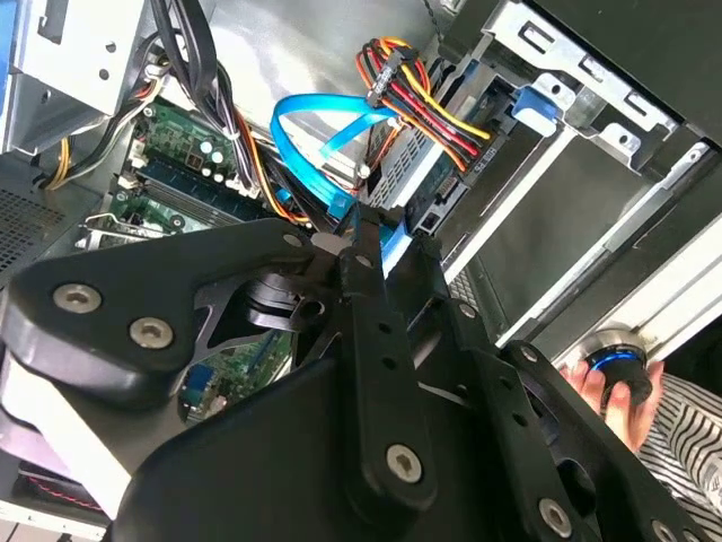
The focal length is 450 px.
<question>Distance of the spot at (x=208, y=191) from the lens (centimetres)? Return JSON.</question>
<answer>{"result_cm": 31.5}</answer>
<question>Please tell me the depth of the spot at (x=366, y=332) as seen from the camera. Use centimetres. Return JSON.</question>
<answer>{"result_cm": 8.7}</answer>
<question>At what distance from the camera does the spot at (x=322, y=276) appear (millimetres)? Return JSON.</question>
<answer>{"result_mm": 113}</answer>
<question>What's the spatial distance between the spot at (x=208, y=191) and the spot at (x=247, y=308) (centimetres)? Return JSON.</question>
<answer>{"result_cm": 23.5}</answer>
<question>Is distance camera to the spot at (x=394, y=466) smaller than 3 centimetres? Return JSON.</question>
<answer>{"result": false}</answer>
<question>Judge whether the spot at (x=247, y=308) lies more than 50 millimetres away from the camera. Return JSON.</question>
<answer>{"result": true}</answer>
